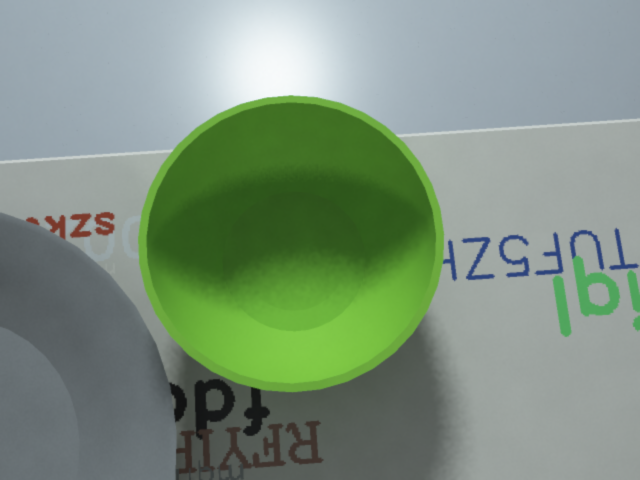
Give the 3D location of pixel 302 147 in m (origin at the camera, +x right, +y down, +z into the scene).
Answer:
(-0.007, -0.038, 0.301)

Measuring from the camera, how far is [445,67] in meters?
1.31

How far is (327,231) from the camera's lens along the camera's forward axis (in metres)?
0.31

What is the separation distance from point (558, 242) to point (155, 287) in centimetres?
16.9

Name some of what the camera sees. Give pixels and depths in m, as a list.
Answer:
- bowl (291, 243): 0.307 m

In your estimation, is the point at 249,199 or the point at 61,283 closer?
the point at 61,283

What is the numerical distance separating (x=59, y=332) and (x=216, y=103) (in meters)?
1.04

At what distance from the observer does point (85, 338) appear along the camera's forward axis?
0.29 metres

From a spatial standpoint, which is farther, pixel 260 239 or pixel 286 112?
pixel 260 239

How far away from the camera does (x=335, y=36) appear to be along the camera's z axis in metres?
1.33

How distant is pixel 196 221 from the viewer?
29.6 cm

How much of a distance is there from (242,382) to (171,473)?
0.149 feet

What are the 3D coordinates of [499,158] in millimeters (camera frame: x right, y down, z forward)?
(79, -36, 321)

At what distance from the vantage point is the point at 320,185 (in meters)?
0.31

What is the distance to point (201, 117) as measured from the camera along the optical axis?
1.29 metres

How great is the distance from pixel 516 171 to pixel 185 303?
0.15 meters

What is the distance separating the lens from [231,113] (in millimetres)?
277
